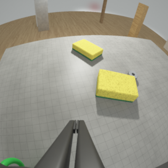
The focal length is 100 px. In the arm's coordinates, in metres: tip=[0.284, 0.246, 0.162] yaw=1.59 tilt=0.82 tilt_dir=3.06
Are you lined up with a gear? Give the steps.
Gear: pixel (133, 74)
Spot straight below the gripper: (75, 133)
Error right in the image ≈ 0.176 m
Error up in the image ≈ 0.166 m
Image right, in the arm's axes = (cos(yaw), sin(yaw)) = (cos(1.59), sin(1.59)) = (-0.019, 1.000)
Image up, in the arm's axes = (-sin(yaw), cos(yaw)) = (-1.000, -0.019)
Move = error right * image right + error up * image up = 0.176 * (-0.019, 1.000) + 0.166 * (-1.000, -0.019) = (-0.169, 0.173) m
Target = tip + move = (0.284, 0.246) + (-0.169, 0.173) = (0.115, 0.419) m
Distance to move = sqrt((-0.169)^2 + 0.173^2) = 0.242 m
Lined up (within 0.02 m)? 0.242 >= 0.02, so no
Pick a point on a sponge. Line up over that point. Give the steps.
Sponge: pixel (116, 86)
Spot straight below the gripper: (75, 133)
Error right in the image ≈ 0.091 m
Error up in the image ≈ 0.097 m
Image right, in the arm's axes = (cos(yaw), sin(yaw)) = (cos(1.59), sin(1.59)) = (-0.019, 1.000)
Image up, in the arm's axes = (-sin(yaw), cos(yaw)) = (-1.000, -0.019)
Move = error right * image right + error up * image up = 0.091 * (-0.019, 1.000) + 0.097 * (-1.000, -0.019) = (-0.099, 0.089) m
Target = tip + move = (0.284, 0.246) + (-0.099, 0.089) = (0.185, 0.335) m
Distance to move = sqrt((-0.099)^2 + 0.089^2) = 0.133 m
Already lined up (within 0.02 m)? 0.133 >= 0.02, so no
